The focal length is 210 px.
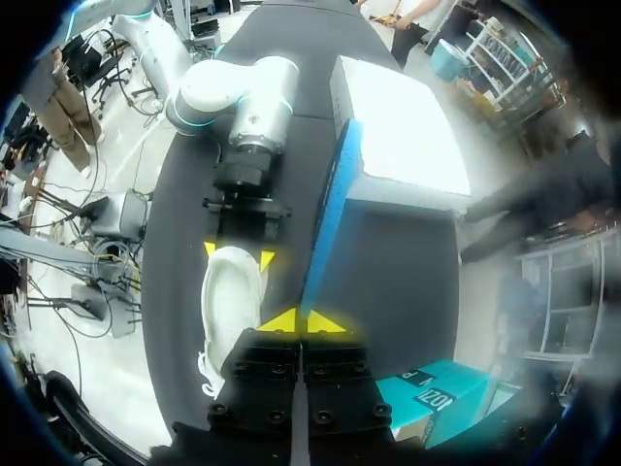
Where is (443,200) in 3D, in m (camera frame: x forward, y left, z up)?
(0.363, -0.302, 0.075)

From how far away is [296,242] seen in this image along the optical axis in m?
0.360

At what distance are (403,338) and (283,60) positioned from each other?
59.4 centimetres

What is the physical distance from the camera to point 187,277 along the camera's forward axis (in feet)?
1.049

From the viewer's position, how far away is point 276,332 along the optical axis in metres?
0.089

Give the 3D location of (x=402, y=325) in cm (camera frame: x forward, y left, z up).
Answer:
(35.4, -20.0, -18.4)

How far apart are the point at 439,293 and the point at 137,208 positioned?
1319 millimetres

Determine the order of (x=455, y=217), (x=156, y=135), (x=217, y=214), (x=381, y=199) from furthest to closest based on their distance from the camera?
(x=156, y=135)
(x=455, y=217)
(x=381, y=199)
(x=217, y=214)

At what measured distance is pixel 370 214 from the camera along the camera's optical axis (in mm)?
390

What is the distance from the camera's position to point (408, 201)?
0.385m

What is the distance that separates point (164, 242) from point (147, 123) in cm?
165.6

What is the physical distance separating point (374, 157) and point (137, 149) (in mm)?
1739

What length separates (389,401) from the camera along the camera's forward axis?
0.238 meters

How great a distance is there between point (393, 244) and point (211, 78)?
1.474ft

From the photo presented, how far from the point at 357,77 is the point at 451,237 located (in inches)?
17.38

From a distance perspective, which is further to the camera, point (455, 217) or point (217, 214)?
point (455, 217)

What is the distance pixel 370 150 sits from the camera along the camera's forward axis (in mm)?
305

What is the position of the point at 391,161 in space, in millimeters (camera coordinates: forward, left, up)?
(308, -148, 124)

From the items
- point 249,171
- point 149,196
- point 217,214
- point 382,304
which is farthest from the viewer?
point 149,196

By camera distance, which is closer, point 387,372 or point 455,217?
point 387,372

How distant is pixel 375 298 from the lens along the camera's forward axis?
1.174ft

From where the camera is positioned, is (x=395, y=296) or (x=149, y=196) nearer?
(x=395, y=296)

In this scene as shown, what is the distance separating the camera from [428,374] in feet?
0.979
